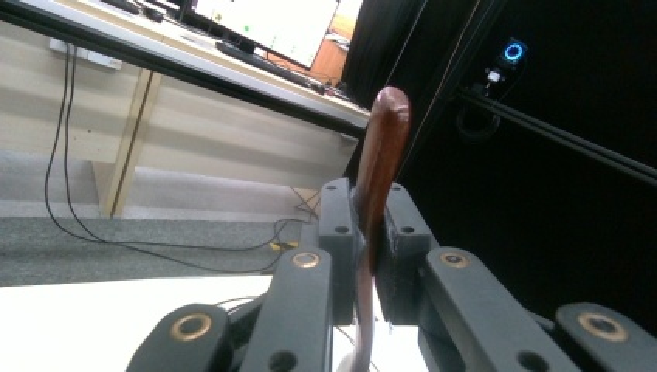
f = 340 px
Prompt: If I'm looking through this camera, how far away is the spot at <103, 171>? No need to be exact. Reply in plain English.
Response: It's 1.3 m away.

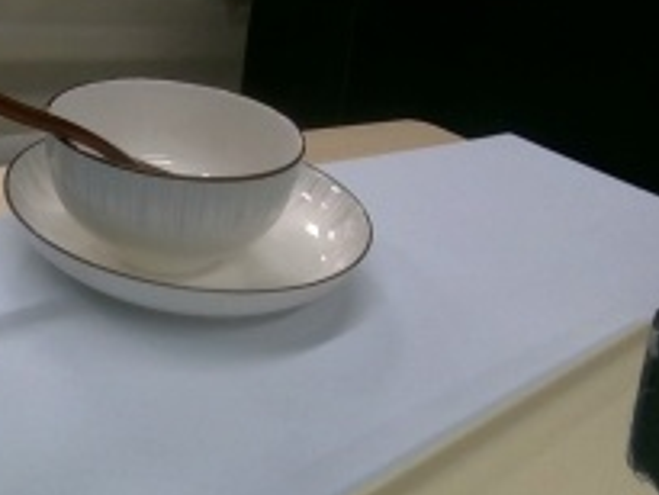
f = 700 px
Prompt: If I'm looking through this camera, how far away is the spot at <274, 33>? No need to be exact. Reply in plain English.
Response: It's 1.5 m away.

